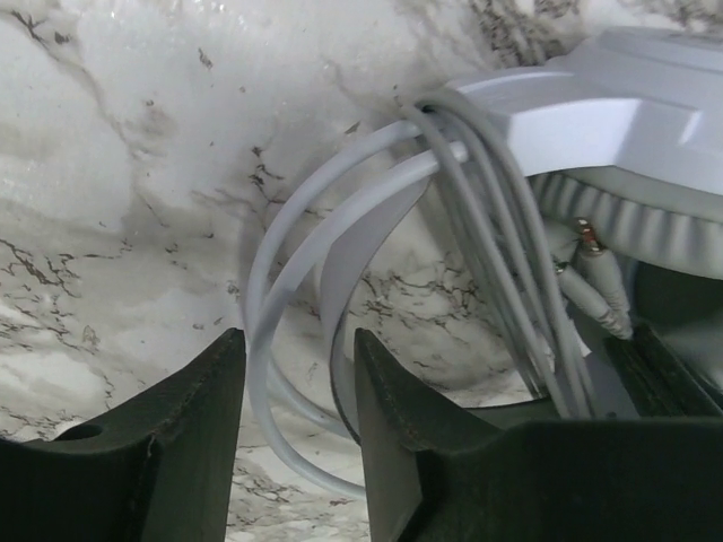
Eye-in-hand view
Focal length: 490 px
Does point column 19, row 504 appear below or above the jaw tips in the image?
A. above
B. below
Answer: B
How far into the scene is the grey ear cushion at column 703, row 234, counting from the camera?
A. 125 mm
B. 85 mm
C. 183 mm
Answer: A
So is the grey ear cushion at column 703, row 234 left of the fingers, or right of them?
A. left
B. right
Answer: B
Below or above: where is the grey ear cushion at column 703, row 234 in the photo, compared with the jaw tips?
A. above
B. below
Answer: A
